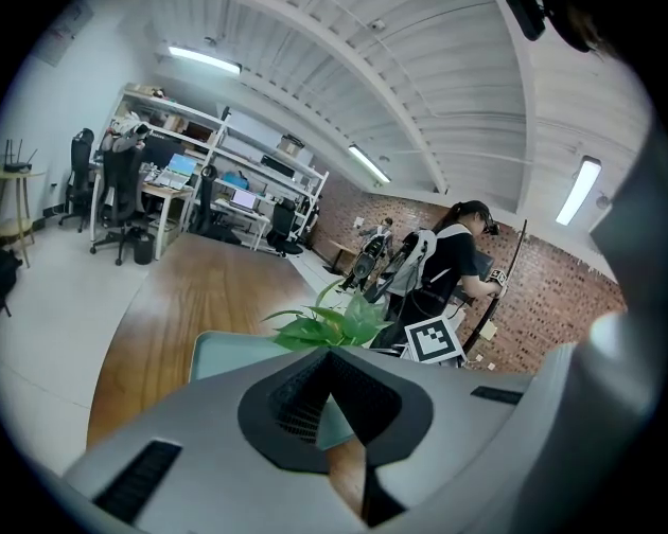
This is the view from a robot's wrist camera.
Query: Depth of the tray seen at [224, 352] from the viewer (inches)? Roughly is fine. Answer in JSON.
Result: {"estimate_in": 10}
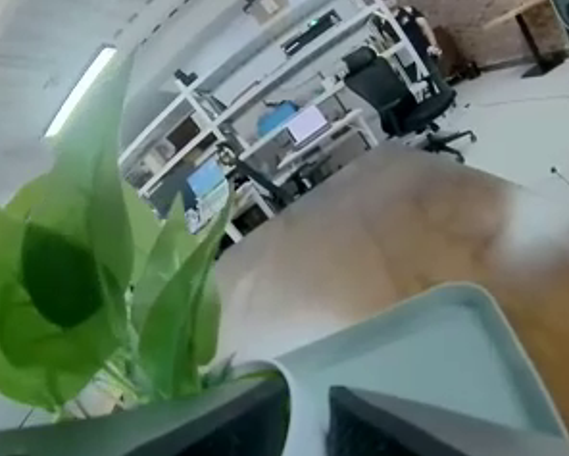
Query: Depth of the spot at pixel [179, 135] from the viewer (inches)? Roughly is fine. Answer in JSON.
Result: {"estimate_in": 134}
